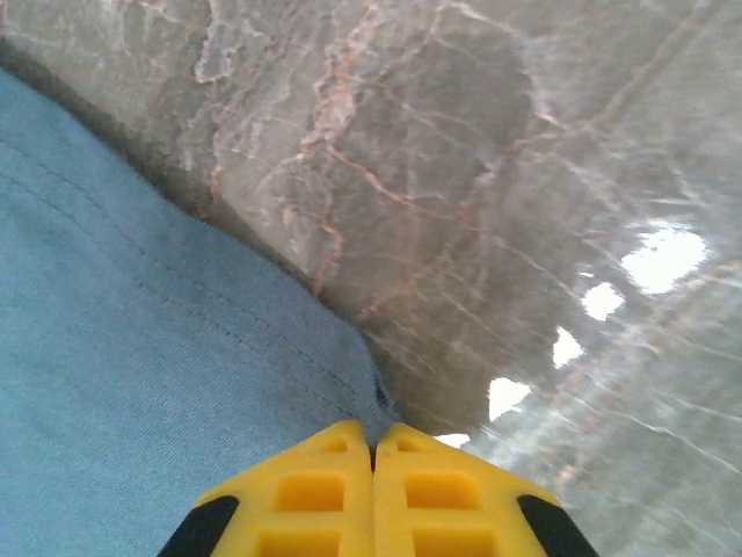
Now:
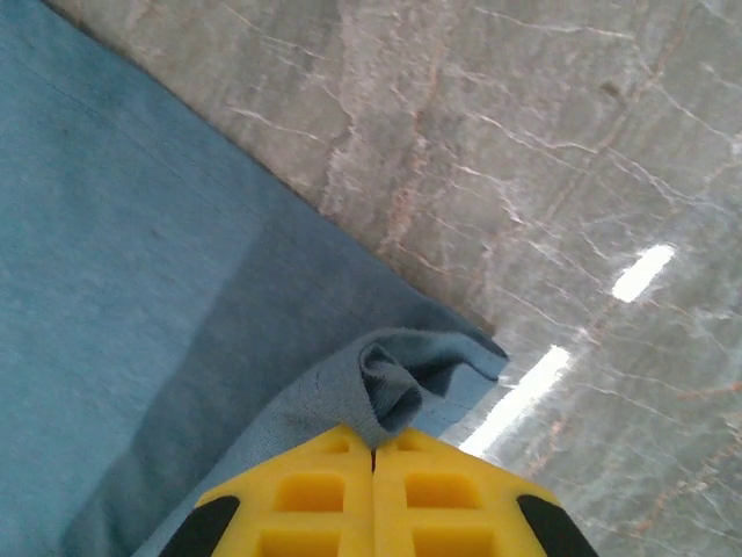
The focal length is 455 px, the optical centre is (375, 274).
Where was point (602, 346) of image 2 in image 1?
[664, 357]
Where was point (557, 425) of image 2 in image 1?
[568, 470]
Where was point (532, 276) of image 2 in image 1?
[563, 226]
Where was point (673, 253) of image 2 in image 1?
out of view
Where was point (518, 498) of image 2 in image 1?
on the gripper
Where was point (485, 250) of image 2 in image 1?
[484, 170]
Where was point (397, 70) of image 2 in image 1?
out of view
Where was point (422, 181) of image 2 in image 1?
[381, 27]
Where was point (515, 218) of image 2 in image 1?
[545, 115]
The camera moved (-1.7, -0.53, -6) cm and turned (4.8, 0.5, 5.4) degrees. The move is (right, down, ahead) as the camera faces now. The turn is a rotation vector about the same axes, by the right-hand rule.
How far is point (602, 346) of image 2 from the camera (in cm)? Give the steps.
Same point in image 1: (664, 357)
Lens distortion: small
Without the rotation = (664, 357) rotated by (-4.8, -0.5, -5.4) degrees = (672, 368)
Shift in x = 672 − 602 = 70 px
Pixels from centre = 672 − 375 = 297 px
Depth = (focal length × move right − pixels from centre × move ahead) ÷ shift = (455 × (-1.7) − 297 × (-6)) ÷ 70 = (-773.5 − (-1782)) ÷ 70 = 1008.5 ÷ 70 = 14.4 cm
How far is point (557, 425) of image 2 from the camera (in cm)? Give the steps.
Same point in image 1: (568, 470)
Lens distortion: small
Without the rotation = (568, 470) rotated by (-4.8, -0.5, -5.4) degrees = (591, 496)
Shift in y = 496 − 425 = 71 px
Pixels from centre = 496 − 274 = 222 px
Depth = (focal length × move down − pixels from centre × move ahead) ÷ shift = (455 × (-0.53) − 222 × (-6)) ÷ 71 = (-241.15 − (-1332)) ÷ 71 = 1090.85 ÷ 71 = 15.4 cm
